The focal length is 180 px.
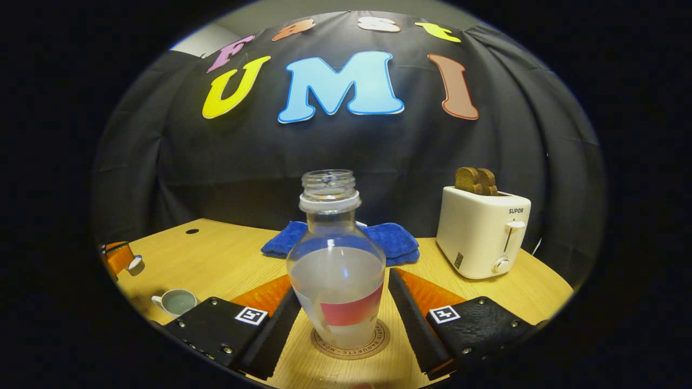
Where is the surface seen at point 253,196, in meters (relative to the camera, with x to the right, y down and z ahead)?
(-0.307, -0.011, 0.510)

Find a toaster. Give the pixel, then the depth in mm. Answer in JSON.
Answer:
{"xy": [484, 232], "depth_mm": 193}

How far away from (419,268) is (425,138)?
1.152 ft

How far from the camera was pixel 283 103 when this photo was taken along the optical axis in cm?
42.5

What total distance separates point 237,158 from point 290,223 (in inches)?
12.52

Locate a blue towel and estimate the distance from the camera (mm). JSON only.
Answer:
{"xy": [389, 240], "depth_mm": 354}

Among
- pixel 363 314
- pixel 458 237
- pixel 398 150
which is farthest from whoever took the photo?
pixel 398 150

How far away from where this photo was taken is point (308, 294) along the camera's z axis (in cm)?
8.5

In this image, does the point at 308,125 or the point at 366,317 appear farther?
the point at 308,125

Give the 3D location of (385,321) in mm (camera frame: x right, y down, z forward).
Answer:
(49, 177, 164)

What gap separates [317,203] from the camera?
0.09m

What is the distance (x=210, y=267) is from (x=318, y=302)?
13.63 inches

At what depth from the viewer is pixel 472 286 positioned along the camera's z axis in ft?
0.65

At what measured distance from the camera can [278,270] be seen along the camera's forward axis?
0.949 feet

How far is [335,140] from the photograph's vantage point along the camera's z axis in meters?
0.43

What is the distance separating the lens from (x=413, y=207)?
43.6 centimetres

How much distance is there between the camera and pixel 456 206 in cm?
28.4

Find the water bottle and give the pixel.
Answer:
[336, 281]

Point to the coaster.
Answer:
(351, 352)

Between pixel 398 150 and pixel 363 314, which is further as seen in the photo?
pixel 398 150

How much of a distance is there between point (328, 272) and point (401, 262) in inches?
10.34
